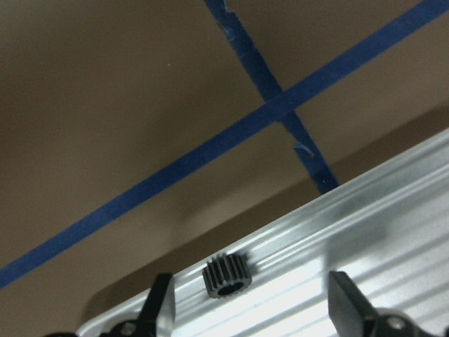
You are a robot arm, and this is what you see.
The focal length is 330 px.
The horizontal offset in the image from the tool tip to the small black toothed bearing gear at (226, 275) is 1.1 centimetres to the left.
